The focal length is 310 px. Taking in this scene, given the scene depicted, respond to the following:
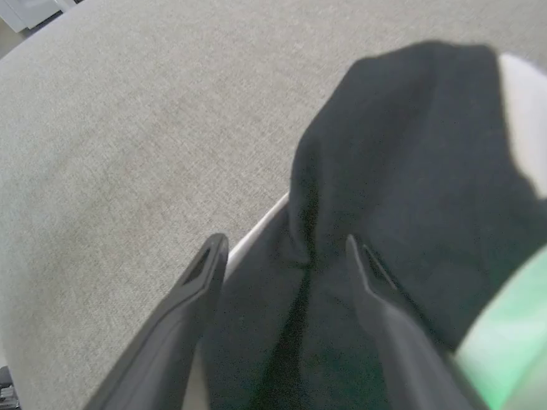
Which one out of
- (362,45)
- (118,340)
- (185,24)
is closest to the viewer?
(118,340)

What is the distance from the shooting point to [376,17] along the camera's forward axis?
0.647ft

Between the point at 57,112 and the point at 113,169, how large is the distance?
0.306 feet

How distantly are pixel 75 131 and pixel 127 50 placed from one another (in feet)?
0.257

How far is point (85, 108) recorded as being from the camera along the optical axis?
221 millimetres

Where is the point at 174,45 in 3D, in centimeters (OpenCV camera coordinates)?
(-7.3, -11.8, 22.7)

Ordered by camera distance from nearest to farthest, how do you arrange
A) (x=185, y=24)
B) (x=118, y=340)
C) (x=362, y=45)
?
(x=118, y=340) < (x=362, y=45) < (x=185, y=24)

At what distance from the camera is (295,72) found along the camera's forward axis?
0.182m

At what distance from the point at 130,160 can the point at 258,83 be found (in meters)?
0.088

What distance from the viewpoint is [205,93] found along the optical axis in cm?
19.2

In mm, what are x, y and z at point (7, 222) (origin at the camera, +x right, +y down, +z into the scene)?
(-170, 11, 197)

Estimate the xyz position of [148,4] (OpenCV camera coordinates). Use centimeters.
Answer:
(-11.2, -17.9, 27.3)

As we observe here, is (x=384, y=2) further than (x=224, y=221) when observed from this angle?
Yes

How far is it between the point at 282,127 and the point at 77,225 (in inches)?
5.07

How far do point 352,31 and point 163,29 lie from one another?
0.491 ft

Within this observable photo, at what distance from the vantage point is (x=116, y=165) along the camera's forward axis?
186mm

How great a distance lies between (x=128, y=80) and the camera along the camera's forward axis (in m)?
0.220

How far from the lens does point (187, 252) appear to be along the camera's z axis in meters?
0.146

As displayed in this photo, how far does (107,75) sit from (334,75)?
0.563ft

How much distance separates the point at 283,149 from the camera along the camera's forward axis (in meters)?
0.157

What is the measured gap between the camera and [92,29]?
275 millimetres

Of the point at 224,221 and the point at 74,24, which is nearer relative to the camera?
the point at 224,221

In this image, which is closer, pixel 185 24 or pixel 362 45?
pixel 362 45
